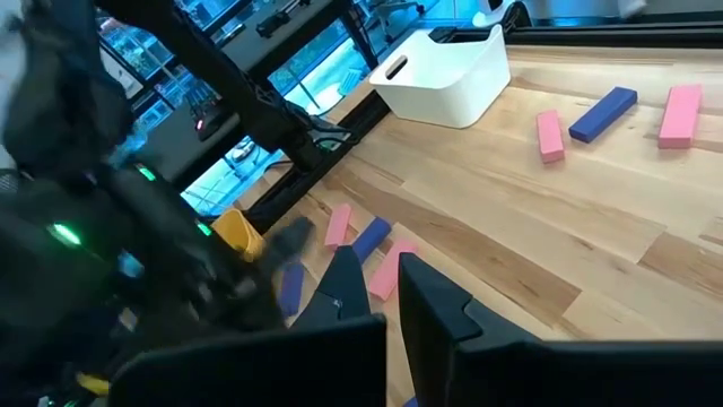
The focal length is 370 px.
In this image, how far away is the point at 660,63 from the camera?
42.6 centimetres

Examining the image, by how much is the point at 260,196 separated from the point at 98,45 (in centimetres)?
44.3

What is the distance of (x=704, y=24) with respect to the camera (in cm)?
40.9

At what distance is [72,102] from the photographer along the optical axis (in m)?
0.248

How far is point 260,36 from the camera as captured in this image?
102.8 centimetres

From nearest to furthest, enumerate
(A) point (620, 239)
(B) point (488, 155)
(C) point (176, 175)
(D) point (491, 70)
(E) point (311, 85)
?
(A) point (620, 239)
(B) point (488, 155)
(D) point (491, 70)
(C) point (176, 175)
(E) point (311, 85)

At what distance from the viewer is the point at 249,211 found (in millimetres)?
645

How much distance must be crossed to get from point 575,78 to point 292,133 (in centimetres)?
42.8

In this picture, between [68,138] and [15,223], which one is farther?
[68,138]

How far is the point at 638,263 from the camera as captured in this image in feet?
1.003

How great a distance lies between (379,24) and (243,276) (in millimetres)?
3628

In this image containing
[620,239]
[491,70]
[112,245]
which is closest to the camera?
[112,245]

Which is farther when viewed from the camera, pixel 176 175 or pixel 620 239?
pixel 176 175

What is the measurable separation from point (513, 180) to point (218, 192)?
244.6cm

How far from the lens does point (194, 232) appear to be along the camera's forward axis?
0.913 ft

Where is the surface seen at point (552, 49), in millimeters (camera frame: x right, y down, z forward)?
(278, -233, 549)

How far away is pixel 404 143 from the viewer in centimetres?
59.7

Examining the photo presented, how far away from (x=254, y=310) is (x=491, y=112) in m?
0.423

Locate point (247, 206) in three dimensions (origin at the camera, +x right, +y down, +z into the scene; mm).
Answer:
(-245, 5, 746)

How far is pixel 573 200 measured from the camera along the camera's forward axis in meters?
0.374

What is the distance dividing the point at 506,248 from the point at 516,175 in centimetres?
10.0

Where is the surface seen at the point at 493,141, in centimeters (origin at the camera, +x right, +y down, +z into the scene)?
(16.7, -8.3, 49.1)

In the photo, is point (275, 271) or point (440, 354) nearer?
point (440, 354)
